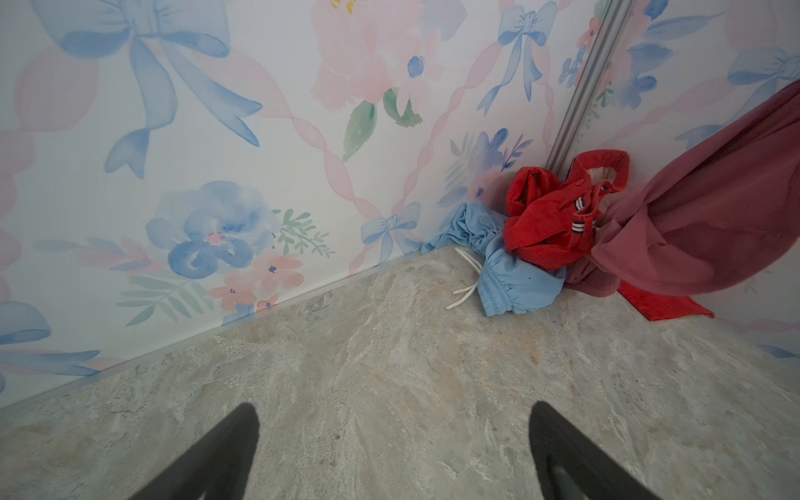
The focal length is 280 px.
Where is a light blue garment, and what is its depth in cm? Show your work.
Location: (518, 287)
Opposite edges: (483, 269), (549, 304)
Size in pixels = √((549 − 483)² + (304 − 269)²) = 75 px
True size ≈ 13.1 cm
Depth = focal length × true size ÷ size in pixels = 280 × 13.1 ÷ 75 = 48.9 cm
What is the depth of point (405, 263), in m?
0.591
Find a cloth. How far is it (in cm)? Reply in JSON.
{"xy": [709, 223], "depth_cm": 35.3}
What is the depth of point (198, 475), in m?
0.065
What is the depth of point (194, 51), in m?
0.291
